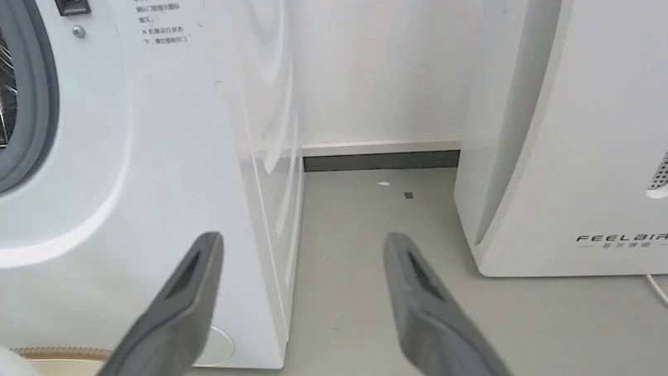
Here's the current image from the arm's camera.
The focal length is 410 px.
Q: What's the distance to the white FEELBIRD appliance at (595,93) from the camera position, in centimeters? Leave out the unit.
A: 46.5
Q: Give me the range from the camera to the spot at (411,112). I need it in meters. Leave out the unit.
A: 0.879
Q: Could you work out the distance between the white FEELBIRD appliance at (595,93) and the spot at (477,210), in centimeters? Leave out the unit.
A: 25.1
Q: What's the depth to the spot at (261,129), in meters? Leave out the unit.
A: 0.437
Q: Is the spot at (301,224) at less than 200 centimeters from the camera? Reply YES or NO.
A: YES
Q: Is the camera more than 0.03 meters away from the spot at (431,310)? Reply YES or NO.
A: YES
